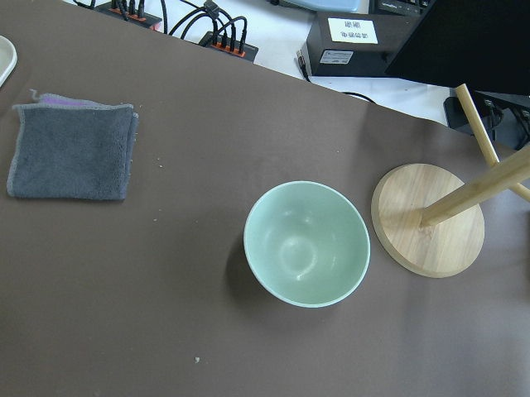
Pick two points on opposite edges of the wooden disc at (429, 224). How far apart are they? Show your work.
Real size ≈ 14.8 cm
Edge pixels: (392, 170), (462, 270)
Apparent size = √((462 - 392)² + (270 - 170)²) = 122 px
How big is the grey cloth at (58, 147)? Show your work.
Real size ≈ 12.4 cm
Edge pixels: (17, 144), (131, 153)
Apparent size = √((131 - 17)² + (153 - 144)²) = 114 px
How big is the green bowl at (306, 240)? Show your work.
Real size ≈ 13.4 cm
Edge pixels: (260, 198), (353, 291)
Apparent size = √((353 - 260)² + (291 - 198)²) = 132 px
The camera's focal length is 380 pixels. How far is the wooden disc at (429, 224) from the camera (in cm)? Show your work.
Depth = focal length × real size / apparent size = 380 × 14.8 / 122 = 46.1 cm
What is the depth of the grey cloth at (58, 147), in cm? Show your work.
Depth = focal length × real size / apparent size = 380 × 12.4 / 114 = 41.3 cm
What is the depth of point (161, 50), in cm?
52.0
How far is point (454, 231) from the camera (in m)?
0.479
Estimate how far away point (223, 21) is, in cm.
61.1
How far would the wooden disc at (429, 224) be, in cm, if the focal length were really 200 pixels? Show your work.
Depth = focal length × real size / apparent size = 200 × 14.8 / 122 = 24.3 cm
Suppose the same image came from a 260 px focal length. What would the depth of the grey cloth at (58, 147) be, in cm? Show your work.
Depth = focal length × real size / apparent size = 260 × 12.4 / 114 = 28.3 cm
